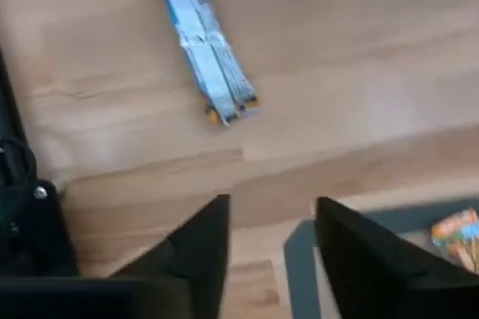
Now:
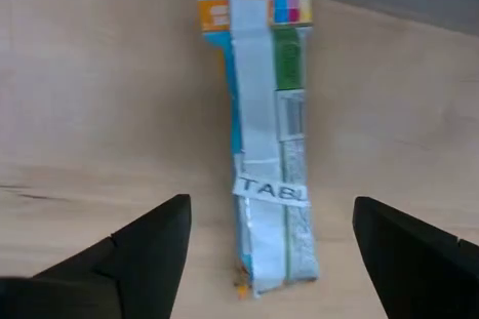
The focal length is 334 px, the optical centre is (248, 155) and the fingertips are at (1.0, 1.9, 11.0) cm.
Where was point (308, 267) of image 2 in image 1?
[243, 85]
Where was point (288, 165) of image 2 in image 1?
[205, 22]
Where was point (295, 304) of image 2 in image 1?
[255, 126]
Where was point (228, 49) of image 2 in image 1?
out of view
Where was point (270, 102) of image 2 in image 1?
out of view
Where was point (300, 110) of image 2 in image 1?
out of view
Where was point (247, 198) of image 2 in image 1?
[189, 47]
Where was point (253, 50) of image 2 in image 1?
out of view
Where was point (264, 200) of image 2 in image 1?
[199, 46]
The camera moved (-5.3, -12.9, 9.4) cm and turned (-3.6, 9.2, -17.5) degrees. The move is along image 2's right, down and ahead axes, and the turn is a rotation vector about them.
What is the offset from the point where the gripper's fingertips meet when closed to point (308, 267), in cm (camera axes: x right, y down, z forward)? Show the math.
Match in image 1: (243, 85)
Lens distortion: small
Without the rotation = (243, 85) rotated by (3.6, -9.2, 17.5) degrees = (214, 56)
Disparity in y = 56 - 267 = -211 px
Pixels from centre = 56 - 155 = -99 px
Depth = (focal length * move down - pixels from centre * move ahead) / disparity = (334 * (-12.9) - (-99) * 9.4) / (-211) = (-4308.6 - (-930.6)) / (-211) = -3378 / (-211) = 16.0 cm
Right of the camera = (x - centre x) * depth / focal length = (308 - 248) * 16.0 / 334 = 2.9 cm
Down from the camera = (y - centre y) * depth / focal length = (267 - 155) * 16.0 / 334 = 5.4 cm
From the fingertips = (right, down, depth) - fingertips = (2.9, 5.4, 16.0) - (1.0, 1.9, 11.0) = (1.9, 3.5, 5.0) cm
Would closing now pinch that exact spot? no
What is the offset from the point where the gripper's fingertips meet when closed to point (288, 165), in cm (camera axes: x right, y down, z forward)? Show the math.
Match in image 1: (205, 22)
Lens distortion: small
Without the rotation = (205, 22) rotated by (3.6, -9.2, 17.5) degrees = (196, -22)
Disparity in y = -22 - 165 = -187 px
Pixels from centre = -22 - 155 = -177 px
Depth = (focal length * move down - pixels from centre * move ahead) / disparity = (334 * (-12.9) - (-177) * 9.4) / (-187) = (-4308.6 - (-1663.8)) / (-187) = -2644.8 / (-187) = 14.1 cm
Right of the camera = (x - centre x) * depth / focal length = (288 - 248) * 14.1 / 334 = 1.7 cm
Down from the camera = (y - centre y) * depth / focal length = (165 - 155) * 14.1 / 334 = 0.4 cm
From the fingertips = (right, down, depth) - fingertips = (1.7, 0.4, 14.1) - (1.0, 1.9, 11.0) = (0.7, -1.5, 3.1) cm
Would closing now pinch that exact spot? no
